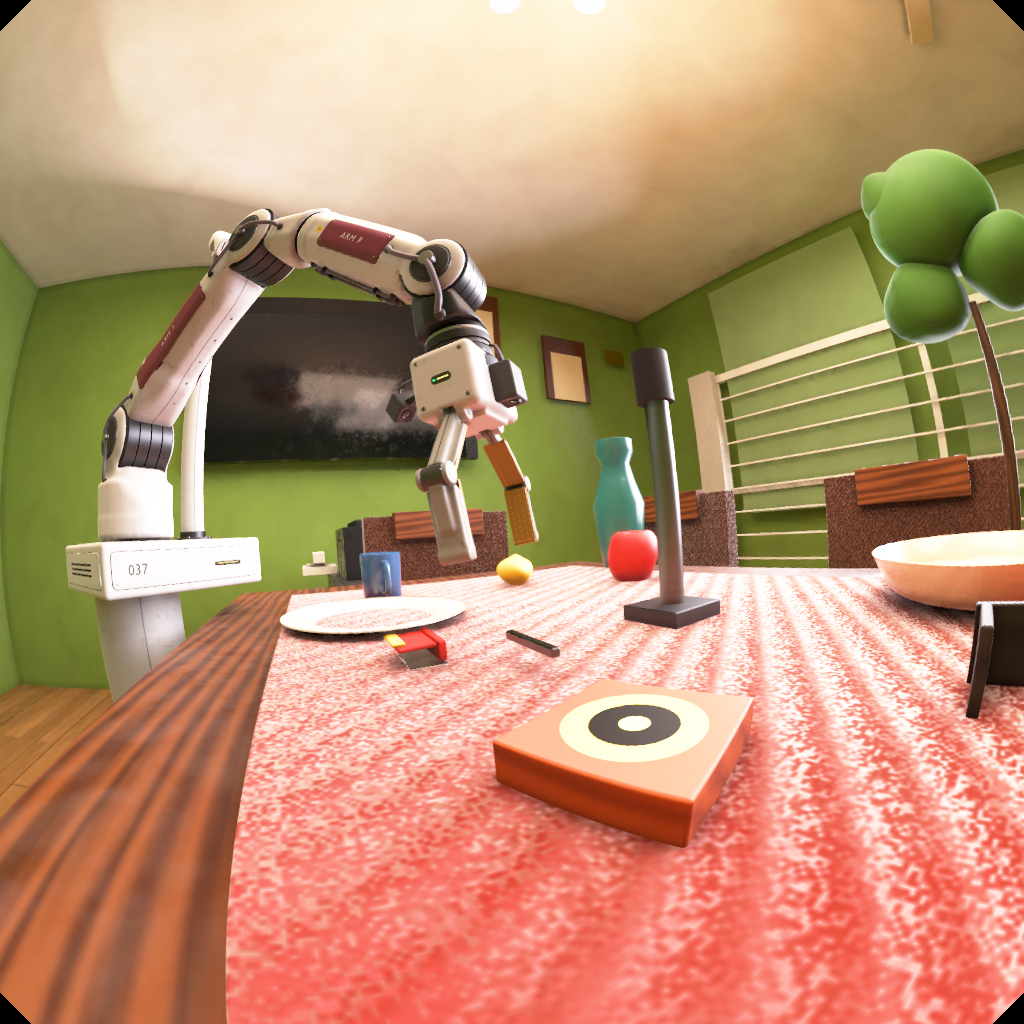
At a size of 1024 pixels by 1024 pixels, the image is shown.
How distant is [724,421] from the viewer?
2844 mm

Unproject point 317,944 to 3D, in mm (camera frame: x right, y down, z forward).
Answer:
(-53, 119, 63)

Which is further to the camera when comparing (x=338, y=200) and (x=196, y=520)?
(x=338, y=200)

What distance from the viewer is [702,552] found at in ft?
3.656

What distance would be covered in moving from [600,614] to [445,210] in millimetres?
2570

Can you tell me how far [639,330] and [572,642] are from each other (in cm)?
403.8

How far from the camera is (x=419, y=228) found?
2236mm

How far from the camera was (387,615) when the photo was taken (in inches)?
22.59

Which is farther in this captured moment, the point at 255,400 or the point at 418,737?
the point at 255,400

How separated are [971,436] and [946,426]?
0.707 feet

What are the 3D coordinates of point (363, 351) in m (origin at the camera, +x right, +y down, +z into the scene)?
(-0.944, -1.021, 2.448)

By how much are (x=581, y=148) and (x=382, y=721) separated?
2494mm

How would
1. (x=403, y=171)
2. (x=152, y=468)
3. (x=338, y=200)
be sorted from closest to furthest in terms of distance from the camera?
(x=152, y=468) < (x=403, y=171) < (x=338, y=200)

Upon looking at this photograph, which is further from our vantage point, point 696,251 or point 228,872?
point 696,251

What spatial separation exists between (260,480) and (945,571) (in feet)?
9.086

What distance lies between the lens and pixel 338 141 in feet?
4.557

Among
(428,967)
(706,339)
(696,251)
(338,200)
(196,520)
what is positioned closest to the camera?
(428,967)

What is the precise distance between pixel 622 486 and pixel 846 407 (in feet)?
7.114

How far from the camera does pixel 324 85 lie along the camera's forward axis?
1.021 metres

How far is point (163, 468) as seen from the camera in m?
0.555

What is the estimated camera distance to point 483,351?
356mm

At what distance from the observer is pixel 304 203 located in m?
1.782

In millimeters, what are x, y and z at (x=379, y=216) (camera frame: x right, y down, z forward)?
(-807, -1799, 2053)
